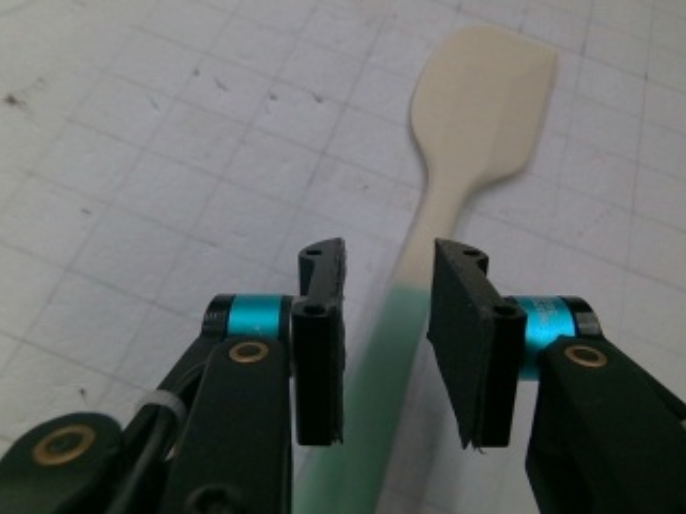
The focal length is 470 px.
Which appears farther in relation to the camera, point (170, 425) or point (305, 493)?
point (305, 493)

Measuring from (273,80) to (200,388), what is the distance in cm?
11.2

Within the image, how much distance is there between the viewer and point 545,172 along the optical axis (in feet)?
0.476

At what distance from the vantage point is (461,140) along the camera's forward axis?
146mm

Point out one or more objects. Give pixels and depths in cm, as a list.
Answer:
- spatula (483, 101): 15.3 cm

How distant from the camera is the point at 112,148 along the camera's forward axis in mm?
131

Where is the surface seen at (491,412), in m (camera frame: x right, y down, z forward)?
(0.024, 0.025, 0.074)

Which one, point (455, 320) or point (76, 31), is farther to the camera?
point (76, 31)

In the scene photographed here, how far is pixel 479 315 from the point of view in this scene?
7.2cm

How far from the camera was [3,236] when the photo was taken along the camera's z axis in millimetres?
119

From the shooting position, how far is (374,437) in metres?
0.111

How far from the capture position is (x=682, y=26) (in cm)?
17.8

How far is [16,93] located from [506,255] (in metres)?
0.150

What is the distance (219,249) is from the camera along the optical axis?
124 mm

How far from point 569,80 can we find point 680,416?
0.134 m

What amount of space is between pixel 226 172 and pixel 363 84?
0.054 m

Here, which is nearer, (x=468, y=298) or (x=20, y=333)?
(x=468, y=298)

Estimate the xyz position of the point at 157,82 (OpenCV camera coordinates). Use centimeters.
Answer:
(-5.6, -5.3, 14.1)
